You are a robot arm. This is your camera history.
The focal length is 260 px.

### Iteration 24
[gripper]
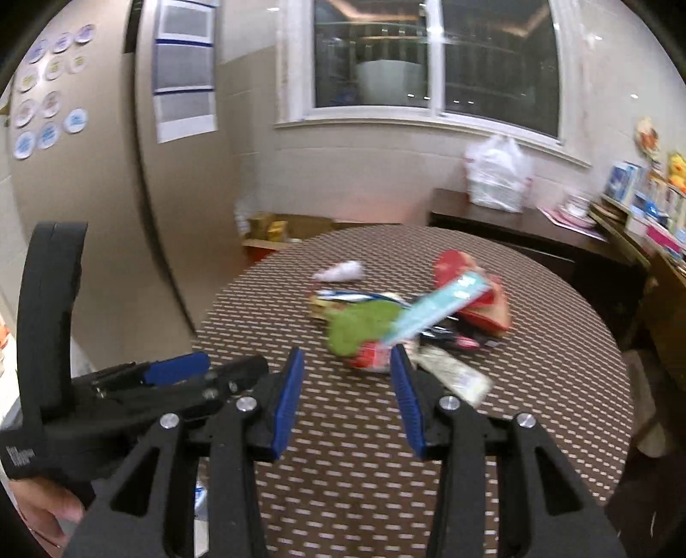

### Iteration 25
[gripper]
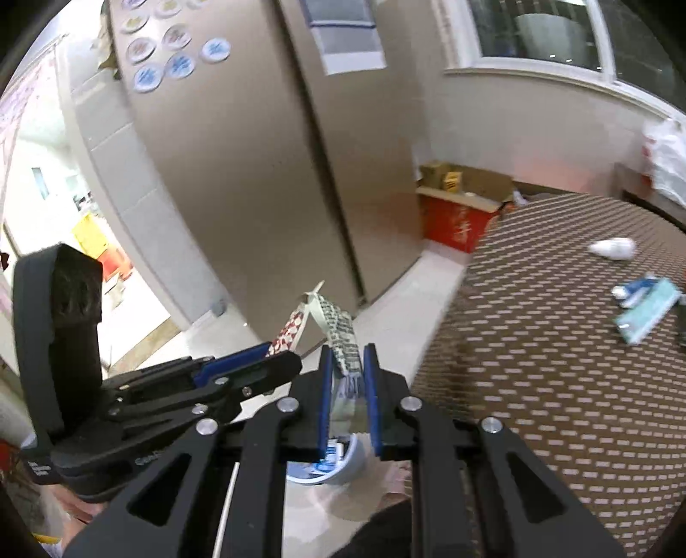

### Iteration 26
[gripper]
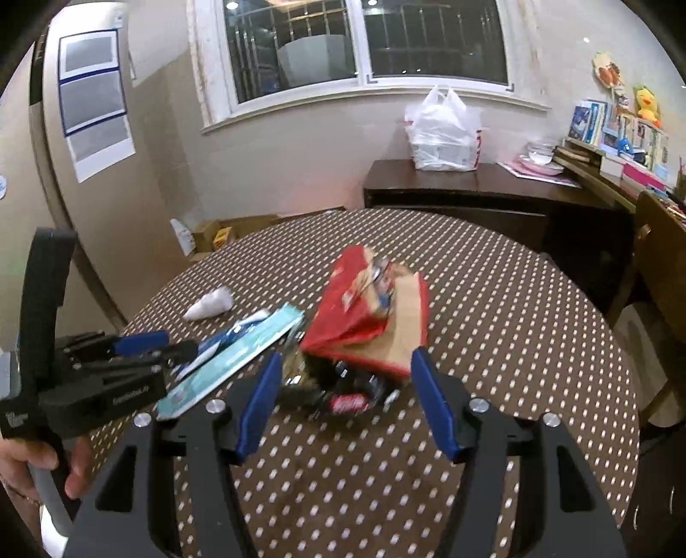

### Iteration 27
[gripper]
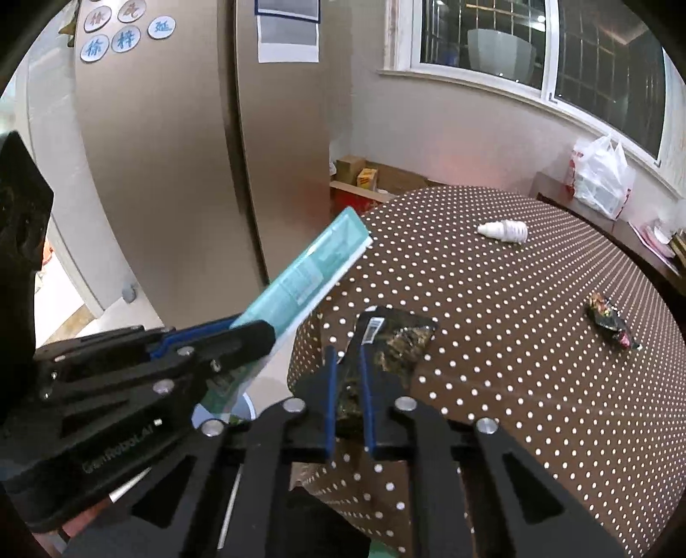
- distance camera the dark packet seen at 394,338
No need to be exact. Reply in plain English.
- The camera is 16 centimetres from the dark packet seen at 394,338.
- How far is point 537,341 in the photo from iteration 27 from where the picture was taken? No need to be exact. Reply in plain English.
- It's 16 centimetres away.
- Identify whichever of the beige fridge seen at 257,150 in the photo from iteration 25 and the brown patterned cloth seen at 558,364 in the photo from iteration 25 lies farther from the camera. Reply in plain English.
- It would be the beige fridge.
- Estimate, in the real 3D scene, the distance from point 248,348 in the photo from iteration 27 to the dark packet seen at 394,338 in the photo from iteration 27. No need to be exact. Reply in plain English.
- roughly 9 centimetres
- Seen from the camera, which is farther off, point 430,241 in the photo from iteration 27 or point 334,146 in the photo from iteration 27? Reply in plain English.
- The farther one is point 334,146 in the photo from iteration 27.
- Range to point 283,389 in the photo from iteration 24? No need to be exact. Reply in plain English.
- I'd estimate 9 centimetres.
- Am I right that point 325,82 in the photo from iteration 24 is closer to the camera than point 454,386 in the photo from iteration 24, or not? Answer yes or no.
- No.
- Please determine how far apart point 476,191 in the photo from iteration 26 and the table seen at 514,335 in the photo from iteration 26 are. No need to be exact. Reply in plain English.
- Best guess: 59 centimetres.
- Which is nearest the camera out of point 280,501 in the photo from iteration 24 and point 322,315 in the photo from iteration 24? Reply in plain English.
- Looks like point 280,501 in the photo from iteration 24.
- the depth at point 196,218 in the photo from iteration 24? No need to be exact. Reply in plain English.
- The depth is 89 centimetres.
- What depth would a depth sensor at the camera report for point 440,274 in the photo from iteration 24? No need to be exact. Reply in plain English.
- Looks like 30 centimetres.
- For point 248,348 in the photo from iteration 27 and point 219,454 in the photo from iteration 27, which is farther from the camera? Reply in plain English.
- Point 248,348 in the photo from iteration 27 is more distant.
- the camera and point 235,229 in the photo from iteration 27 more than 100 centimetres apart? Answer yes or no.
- No.
